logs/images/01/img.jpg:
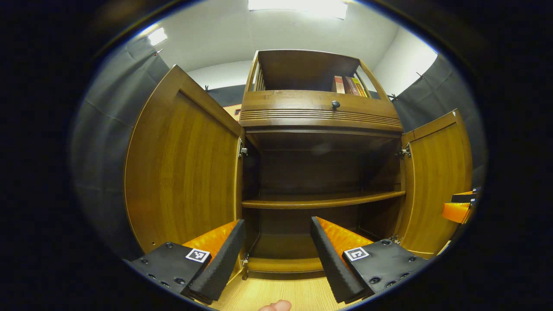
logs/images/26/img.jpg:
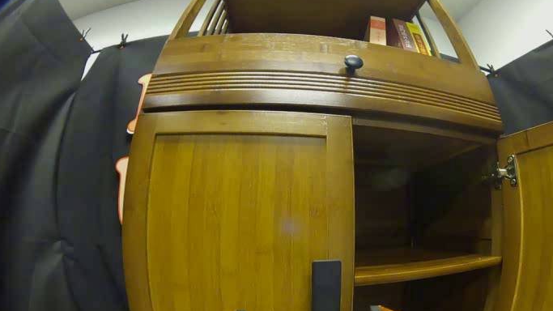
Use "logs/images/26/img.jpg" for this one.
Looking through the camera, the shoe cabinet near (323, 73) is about 33 centimeters away.
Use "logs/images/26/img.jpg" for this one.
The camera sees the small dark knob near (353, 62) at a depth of 32 centimeters.
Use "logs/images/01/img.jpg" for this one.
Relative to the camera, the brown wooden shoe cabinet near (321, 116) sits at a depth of 36 centimeters.
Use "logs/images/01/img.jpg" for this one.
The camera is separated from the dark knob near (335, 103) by 35 centimeters.
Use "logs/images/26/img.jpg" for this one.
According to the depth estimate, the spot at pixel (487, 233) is 31 centimeters from the camera.
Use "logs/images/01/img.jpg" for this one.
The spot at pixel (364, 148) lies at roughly 55 centimeters from the camera.
